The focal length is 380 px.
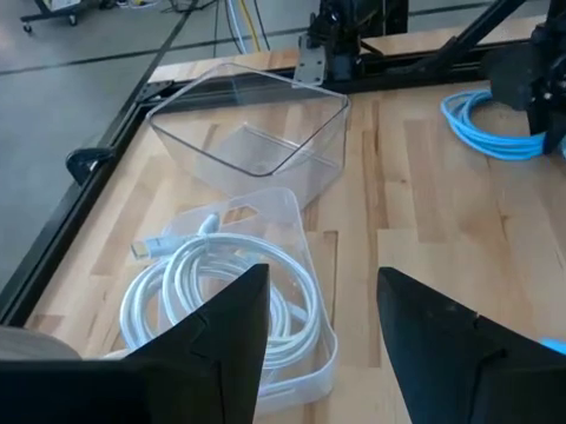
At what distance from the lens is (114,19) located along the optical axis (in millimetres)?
3882

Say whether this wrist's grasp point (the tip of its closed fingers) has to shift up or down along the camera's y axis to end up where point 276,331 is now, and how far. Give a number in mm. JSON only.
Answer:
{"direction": "down", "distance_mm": 80}

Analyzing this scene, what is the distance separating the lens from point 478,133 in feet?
1.588

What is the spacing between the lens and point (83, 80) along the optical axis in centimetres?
301.4

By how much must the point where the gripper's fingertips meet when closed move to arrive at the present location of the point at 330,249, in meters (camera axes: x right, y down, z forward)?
(0.042, 0.021, 0.320)

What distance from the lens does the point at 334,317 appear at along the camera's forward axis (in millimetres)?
374

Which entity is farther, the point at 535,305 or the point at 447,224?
the point at 447,224

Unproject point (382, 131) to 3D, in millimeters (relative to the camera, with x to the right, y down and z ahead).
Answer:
(145, -117, 554)

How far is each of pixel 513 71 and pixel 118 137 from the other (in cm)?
58.4

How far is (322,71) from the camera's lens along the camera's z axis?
637 millimetres

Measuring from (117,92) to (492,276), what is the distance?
2912 millimetres

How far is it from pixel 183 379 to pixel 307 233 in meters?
0.406

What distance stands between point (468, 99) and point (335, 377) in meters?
0.445

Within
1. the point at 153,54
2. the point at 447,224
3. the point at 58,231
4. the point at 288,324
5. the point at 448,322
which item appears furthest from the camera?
the point at 153,54

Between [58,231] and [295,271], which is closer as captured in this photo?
[295,271]

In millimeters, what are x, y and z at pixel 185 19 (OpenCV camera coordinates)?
(-894, -1776, 3536)

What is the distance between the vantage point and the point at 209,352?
61mm

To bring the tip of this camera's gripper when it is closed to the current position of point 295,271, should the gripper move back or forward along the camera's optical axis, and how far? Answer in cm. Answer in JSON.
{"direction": "forward", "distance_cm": 25.7}

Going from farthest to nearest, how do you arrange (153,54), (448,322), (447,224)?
(153,54), (447,224), (448,322)

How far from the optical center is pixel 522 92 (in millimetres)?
375

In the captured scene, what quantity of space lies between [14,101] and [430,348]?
368.5 centimetres

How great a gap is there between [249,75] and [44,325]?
18.90 inches

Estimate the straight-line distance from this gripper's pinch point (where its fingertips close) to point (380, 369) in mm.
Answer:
263

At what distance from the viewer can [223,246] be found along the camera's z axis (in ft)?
1.173

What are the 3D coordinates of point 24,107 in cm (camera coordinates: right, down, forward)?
(-193.7, -78.1, 287.4)

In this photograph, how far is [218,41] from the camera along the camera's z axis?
307.9 cm

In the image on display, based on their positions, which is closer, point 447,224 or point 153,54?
point 447,224
